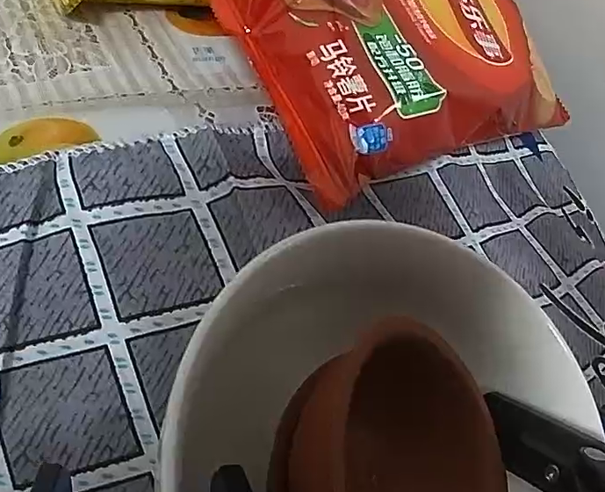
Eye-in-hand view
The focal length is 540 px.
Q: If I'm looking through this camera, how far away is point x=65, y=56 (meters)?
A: 0.214 m.
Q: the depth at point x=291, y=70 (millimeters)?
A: 190 mm.
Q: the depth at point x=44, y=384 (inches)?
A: 5.2 in.
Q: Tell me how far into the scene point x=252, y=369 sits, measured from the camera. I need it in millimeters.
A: 123 mm.
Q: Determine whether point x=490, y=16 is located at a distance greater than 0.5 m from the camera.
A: No.
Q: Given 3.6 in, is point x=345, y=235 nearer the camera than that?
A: No.
